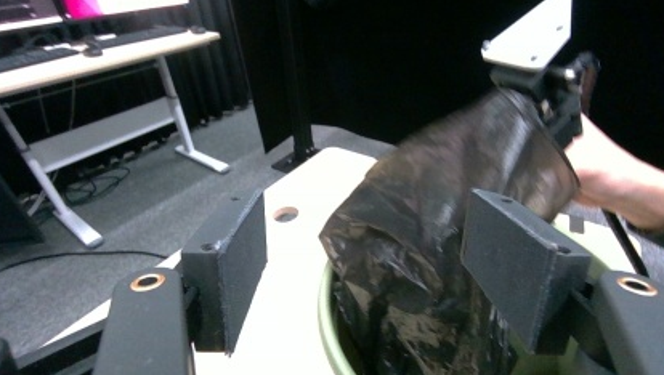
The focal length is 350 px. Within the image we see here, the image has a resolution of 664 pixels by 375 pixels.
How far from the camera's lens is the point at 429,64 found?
1.45 m

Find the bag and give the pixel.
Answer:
(429, 237)

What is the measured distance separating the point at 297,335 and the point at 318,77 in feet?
5.36

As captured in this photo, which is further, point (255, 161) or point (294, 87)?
point (255, 161)

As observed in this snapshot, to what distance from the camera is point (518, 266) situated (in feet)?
0.26

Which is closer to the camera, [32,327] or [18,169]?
[32,327]

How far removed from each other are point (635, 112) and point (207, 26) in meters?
2.38

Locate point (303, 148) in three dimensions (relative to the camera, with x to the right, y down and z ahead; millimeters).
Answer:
(-156, -219, 1949)

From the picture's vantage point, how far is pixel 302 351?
41.5 centimetres

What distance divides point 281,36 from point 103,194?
4.266 feet

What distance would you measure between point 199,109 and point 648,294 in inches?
108.56

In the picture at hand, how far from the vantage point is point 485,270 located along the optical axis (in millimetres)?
93

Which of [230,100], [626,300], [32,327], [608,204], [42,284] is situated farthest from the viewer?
[230,100]

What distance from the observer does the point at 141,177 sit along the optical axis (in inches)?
80.49

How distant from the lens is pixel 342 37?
1651 millimetres

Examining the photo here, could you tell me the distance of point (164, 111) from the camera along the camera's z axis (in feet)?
6.81

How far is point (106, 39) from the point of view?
1731mm

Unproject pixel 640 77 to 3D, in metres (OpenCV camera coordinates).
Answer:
(0.911, -0.325, 1.013)
